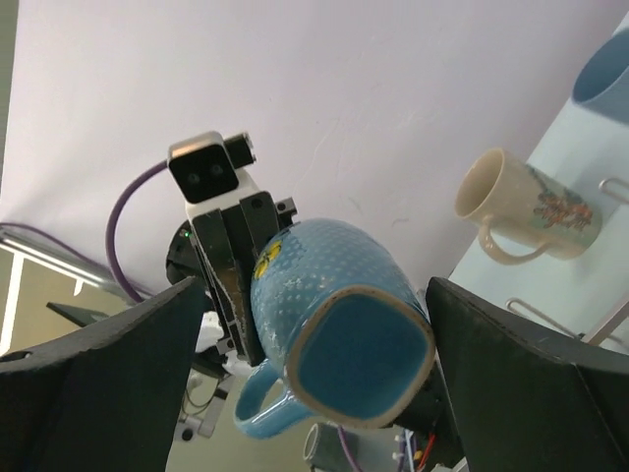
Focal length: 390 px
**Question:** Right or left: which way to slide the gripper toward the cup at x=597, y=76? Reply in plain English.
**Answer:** Right.

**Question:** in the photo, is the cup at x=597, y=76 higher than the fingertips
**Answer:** Yes.

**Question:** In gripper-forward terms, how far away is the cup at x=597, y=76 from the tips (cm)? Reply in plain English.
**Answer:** Looks like 30.2 centimetres.

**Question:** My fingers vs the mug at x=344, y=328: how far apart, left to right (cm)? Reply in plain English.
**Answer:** Should be 0.9 centimetres right.

